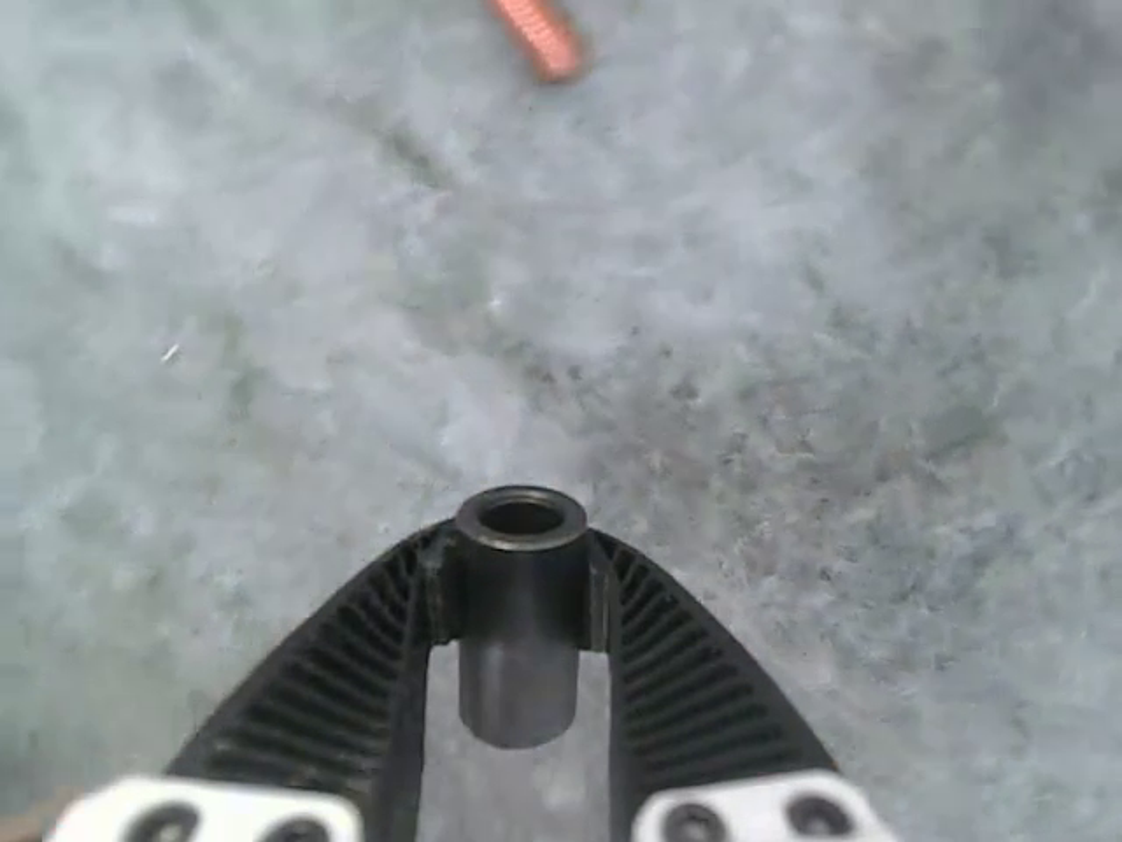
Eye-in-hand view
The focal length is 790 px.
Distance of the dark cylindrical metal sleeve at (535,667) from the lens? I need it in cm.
Maybe 12 cm.

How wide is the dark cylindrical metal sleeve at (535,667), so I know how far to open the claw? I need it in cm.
2 cm wide.

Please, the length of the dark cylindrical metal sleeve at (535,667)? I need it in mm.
Around 40 mm, longest side.

